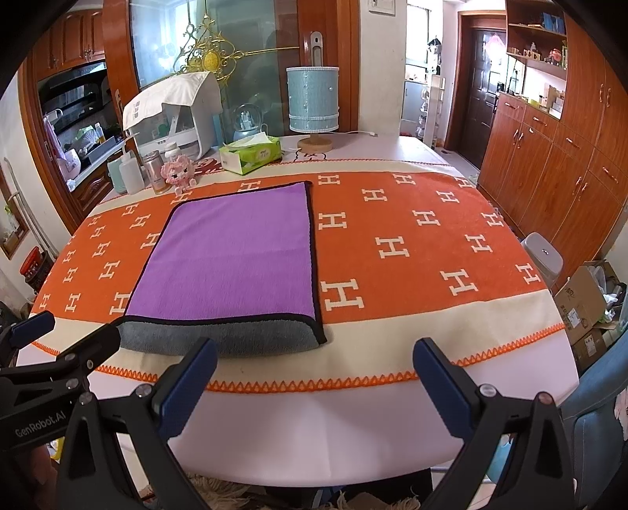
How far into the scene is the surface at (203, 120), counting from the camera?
59.0 centimetres
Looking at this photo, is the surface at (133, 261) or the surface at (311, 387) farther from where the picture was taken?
the surface at (133, 261)
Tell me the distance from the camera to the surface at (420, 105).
243.0 centimetres
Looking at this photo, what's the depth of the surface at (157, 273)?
32.7 centimetres
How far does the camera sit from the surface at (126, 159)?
48.5 centimetres
